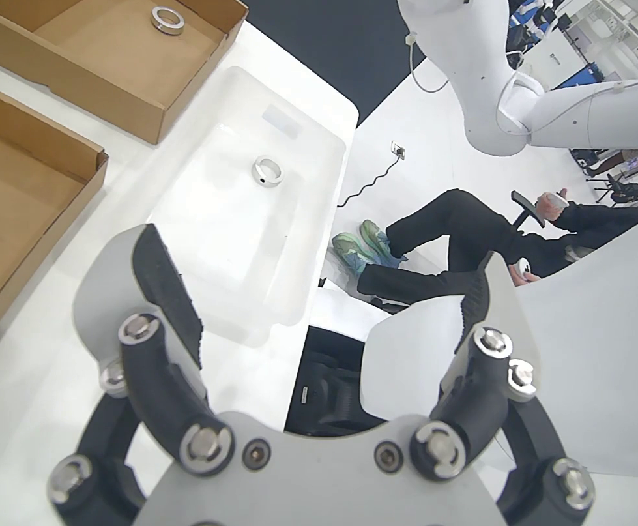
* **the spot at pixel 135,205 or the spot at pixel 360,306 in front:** the spot at pixel 135,205
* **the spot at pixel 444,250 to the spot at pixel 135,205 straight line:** 1882 mm
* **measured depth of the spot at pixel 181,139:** 421 mm
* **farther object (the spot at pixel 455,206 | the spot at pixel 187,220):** the spot at pixel 455,206
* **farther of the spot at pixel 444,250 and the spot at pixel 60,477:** the spot at pixel 444,250
